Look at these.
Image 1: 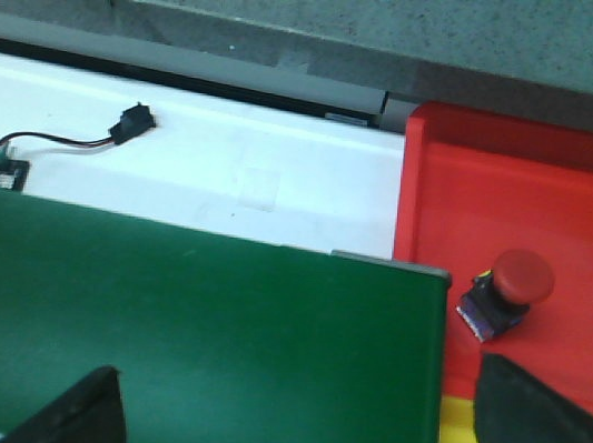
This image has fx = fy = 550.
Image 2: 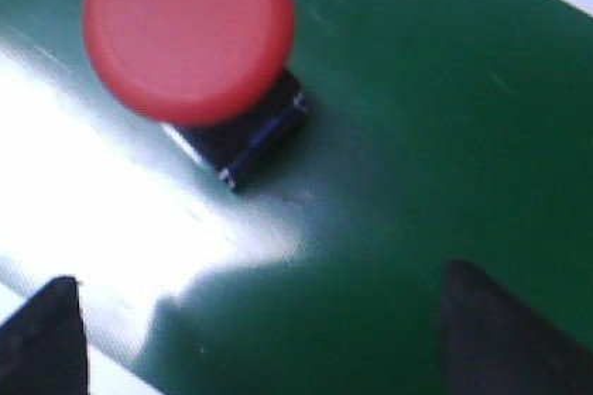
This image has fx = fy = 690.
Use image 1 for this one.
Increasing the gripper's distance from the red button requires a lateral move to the left.
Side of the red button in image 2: left.
